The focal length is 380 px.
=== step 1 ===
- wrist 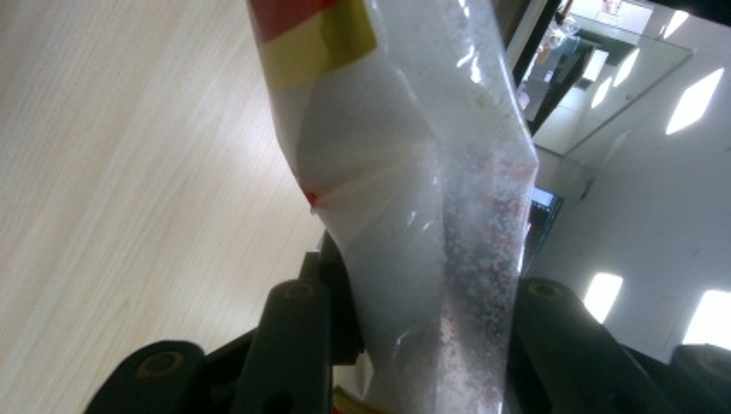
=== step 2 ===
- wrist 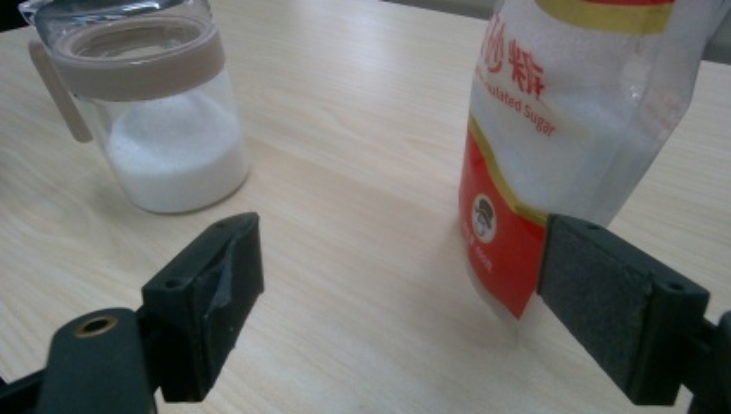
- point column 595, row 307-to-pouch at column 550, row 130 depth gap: 4.9 cm
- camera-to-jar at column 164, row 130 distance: 19.1 cm
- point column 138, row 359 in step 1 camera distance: 5.8 cm
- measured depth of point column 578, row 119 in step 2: 11.8 cm
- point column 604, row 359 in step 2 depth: 7.6 cm
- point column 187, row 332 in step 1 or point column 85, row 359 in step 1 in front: point column 85, row 359 in step 1
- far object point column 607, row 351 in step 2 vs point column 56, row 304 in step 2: point column 56, row 304 in step 2
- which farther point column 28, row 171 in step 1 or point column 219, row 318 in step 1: point column 219, row 318 in step 1
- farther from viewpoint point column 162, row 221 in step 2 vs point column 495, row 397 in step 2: point column 162, row 221 in step 2
